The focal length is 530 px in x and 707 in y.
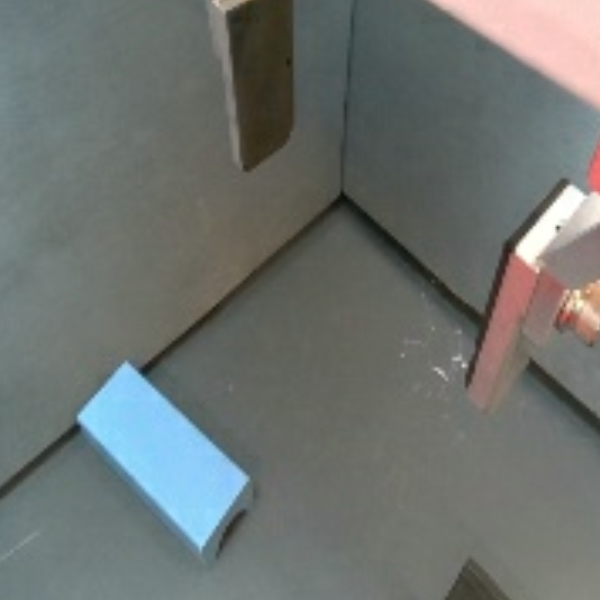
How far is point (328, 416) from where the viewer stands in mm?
326

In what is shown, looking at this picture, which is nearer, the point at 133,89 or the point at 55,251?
the point at 55,251

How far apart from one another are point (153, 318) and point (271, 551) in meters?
0.14

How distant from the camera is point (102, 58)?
1.095 ft

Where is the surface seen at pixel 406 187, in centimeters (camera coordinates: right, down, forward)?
(7.8, -6.1, 38.5)

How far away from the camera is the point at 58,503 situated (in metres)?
0.30

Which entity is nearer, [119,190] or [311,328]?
[119,190]

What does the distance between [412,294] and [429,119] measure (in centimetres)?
9.4

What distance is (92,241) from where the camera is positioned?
0.33m

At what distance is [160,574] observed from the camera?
0.28 metres

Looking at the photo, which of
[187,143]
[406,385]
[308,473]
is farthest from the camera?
[187,143]

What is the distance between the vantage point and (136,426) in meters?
0.30

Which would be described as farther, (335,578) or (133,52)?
(133,52)

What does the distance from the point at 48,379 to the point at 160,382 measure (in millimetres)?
64

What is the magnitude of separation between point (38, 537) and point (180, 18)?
254mm

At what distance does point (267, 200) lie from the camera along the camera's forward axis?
0.38 meters

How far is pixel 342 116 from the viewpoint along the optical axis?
415mm

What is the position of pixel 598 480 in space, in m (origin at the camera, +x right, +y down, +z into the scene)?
(0.176, 0.080, 0.295)

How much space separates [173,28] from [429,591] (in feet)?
0.99

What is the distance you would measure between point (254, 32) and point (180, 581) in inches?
8.44

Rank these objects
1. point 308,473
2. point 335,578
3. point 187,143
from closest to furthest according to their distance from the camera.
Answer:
point 335,578, point 308,473, point 187,143

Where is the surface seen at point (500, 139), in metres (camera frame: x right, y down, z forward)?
(0.133, -0.080, 0.349)

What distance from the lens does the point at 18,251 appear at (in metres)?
0.31
